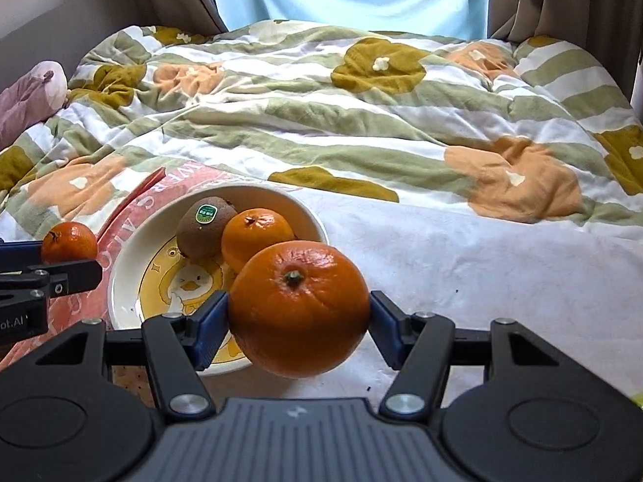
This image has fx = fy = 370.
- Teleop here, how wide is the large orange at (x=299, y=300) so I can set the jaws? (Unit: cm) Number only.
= 4.9
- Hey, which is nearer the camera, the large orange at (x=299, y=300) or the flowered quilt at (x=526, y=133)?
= large orange
